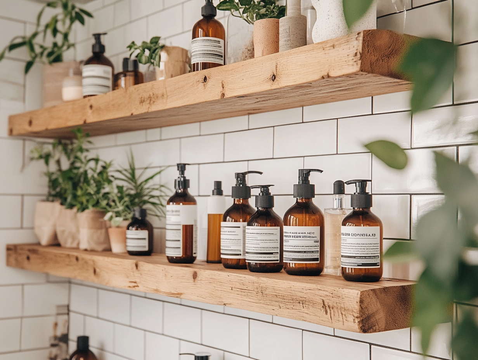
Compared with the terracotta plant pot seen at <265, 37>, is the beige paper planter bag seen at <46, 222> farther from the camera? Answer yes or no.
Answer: yes
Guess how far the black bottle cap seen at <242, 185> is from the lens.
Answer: 1.48 m
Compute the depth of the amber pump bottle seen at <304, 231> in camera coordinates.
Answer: 1.31 m
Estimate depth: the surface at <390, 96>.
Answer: 1.36 m
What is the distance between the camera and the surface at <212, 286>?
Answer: 1.41 m
